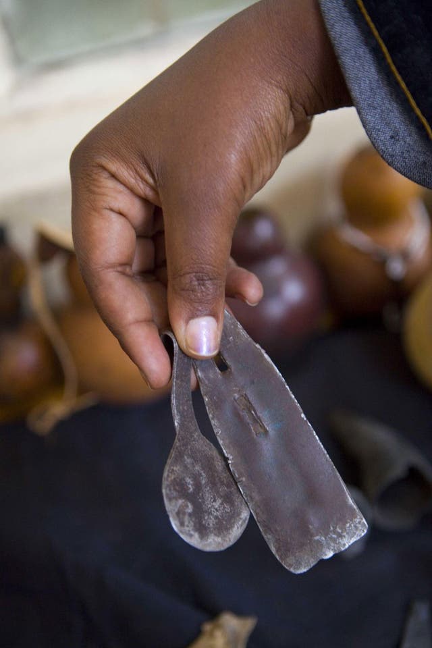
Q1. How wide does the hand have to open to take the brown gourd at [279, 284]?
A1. Approx. 7.3 cm

